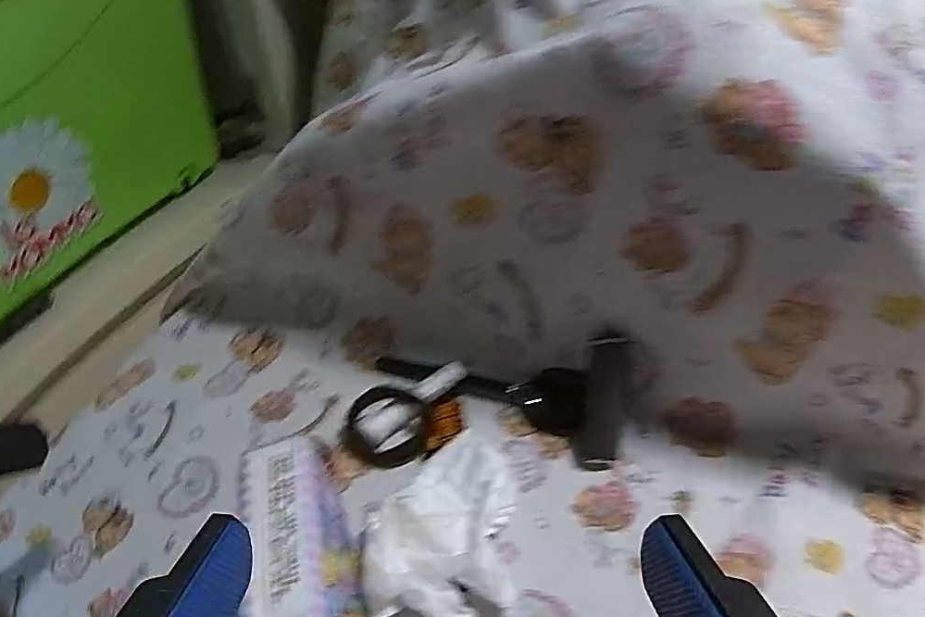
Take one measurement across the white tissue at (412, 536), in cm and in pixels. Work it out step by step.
Physical span ≈ 4.6 cm
Edges: (366, 538), (494, 535)
Span in the image = √((494 - 366)² + (538 - 535)²) = 128 px
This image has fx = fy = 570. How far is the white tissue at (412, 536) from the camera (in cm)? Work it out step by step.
Distance from the camera = focal length · physical span / span in the image = 570 · 4.6 / 128 = 20.5 cm
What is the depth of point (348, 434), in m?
0.25
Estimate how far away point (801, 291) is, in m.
0.17
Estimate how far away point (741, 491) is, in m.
0.20
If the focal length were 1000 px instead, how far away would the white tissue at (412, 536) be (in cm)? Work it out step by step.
Distance from the camera = focal length · physical span / span in the image = 1000 · 4.6 / 128 = 35.9 cm
